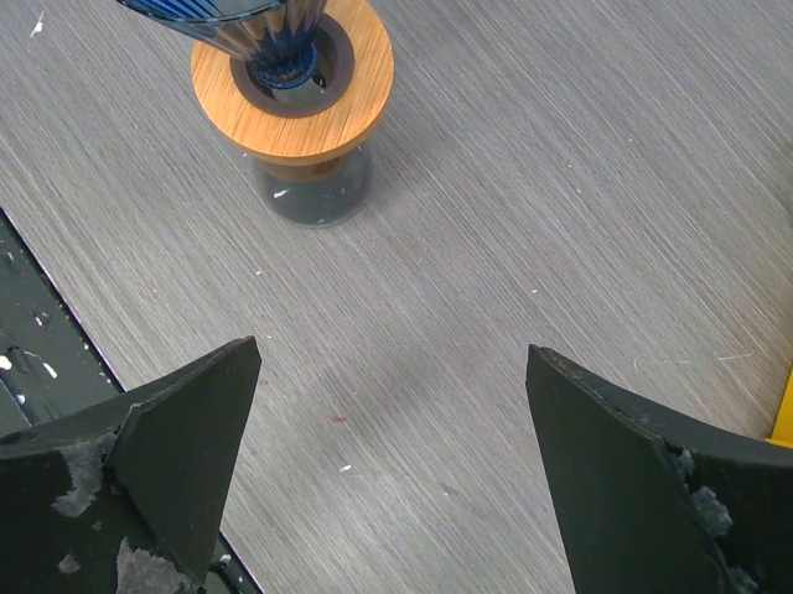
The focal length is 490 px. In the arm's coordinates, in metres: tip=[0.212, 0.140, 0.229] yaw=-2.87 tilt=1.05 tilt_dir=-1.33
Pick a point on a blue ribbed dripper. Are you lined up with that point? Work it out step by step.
Blue ribbed dripper: pixel (268, 34)
Spot straight below the gripper: (380, 370)
Gap right in the picture ~ -0.046 m
Gap up in the picture ~ 0.119 m
Picture right, in the arm's axes = (cos(yaw), sin(yaw)) = (cos(-2.87), sin(-2.87)) = (-0.963, -0.268)
Picture up, in the arm's axes = (-sin(yaw), cos(yaw)) = (0.268, -0.963)
Move = gap right * picture right + gap up * picture up = -0.046 * (-0.963, -0.268) + 0.119 * (0.268, -0.963) = (0.076, -0.102) m
New position = tip + move = (0.212, 0.140) + (0.076, -0.102) = (0.288, 0.038) m
Distance to move = sqrt(0.076**2 + (-0.102)**2) = 0.127 m
Lined up (within 0.02 m)? 0.127 >= 0.02, so no
